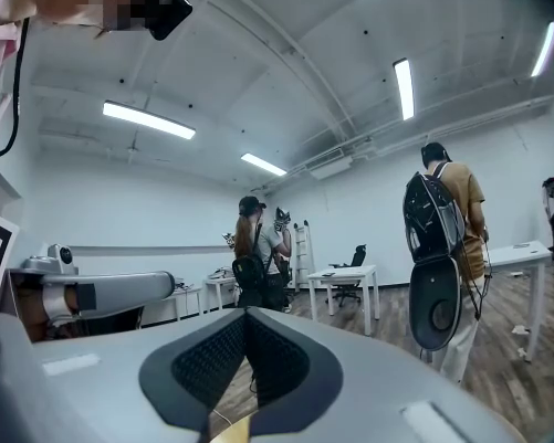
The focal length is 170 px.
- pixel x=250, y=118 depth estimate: 8.6 ft
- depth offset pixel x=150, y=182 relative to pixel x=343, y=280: 2.3 ft
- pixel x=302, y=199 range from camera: 15.0 ft
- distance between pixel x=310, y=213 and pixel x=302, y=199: 1.5 ft
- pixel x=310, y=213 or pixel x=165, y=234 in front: pixel x=165, y=234
